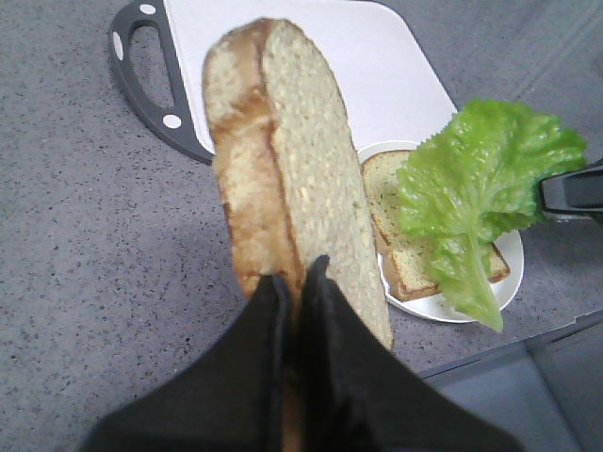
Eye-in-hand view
The bread at (283, 161) vs the surface at (67, 433): is the first one nearer the camera? (Y/N) -> Y
The surface at (406, 70) vs the surface at (517, 259): is the first one nearer the camera? (Y/N) -> N
The surface at (189, 38) vs the surface at (375, 412): is the first one nearer the camera? (Y/N) -> N
The surface at (359, 346) vs the surface at (516, 51): is the first one nearer the camera? (Y/N) -> Y
